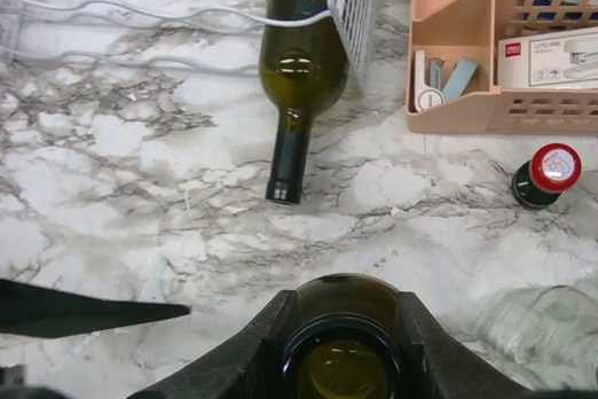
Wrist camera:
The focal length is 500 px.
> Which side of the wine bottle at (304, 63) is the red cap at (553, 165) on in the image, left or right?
right
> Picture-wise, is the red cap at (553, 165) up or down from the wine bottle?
down
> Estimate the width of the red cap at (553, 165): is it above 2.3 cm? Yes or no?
yes
